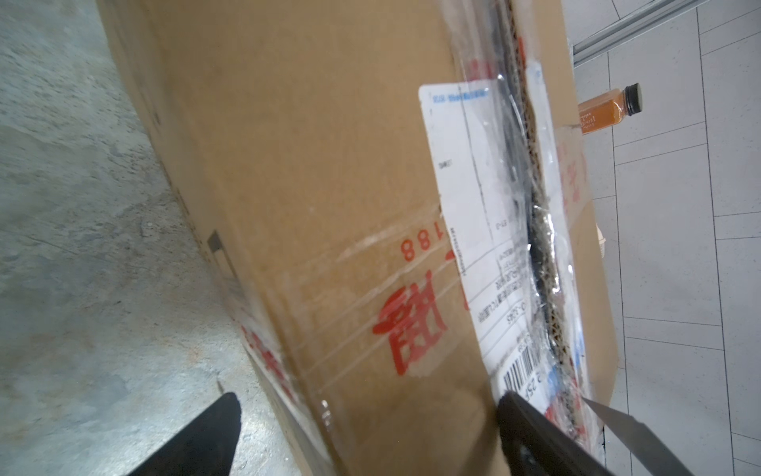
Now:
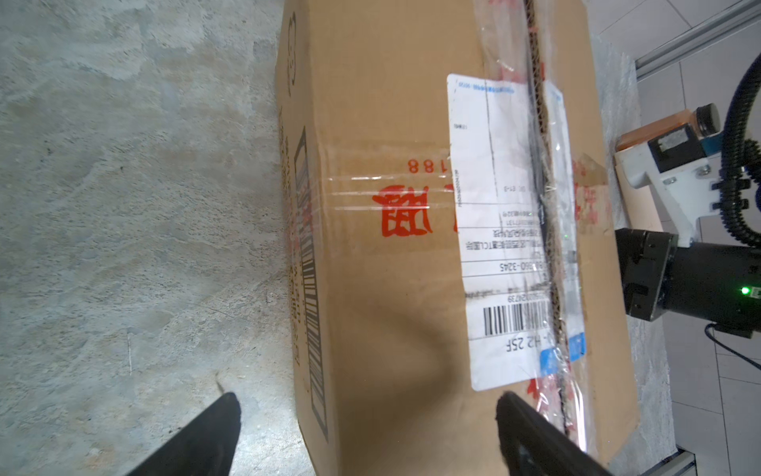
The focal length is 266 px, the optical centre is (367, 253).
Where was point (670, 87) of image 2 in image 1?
[599, 75]
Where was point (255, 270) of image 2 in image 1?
[119, 187]
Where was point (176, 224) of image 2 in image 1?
out of view
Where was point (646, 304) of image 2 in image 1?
moved
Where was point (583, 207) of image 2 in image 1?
moved
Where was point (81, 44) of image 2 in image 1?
out of view
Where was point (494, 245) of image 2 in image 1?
moved
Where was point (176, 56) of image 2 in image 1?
out of view
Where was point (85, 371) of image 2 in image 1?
out of view
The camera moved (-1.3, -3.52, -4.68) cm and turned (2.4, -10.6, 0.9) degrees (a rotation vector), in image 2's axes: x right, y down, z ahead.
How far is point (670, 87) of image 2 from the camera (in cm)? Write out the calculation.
Same point in image 1: (599, 75)
Lens distortion: small, but non-square pixels can throw off triangulation
Estimated depth ≈ 55.2 cm
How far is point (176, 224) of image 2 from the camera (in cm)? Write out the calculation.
Same point in image 1: out of view, so can't triangulate
Estimated depth ≈ 18.2 cm
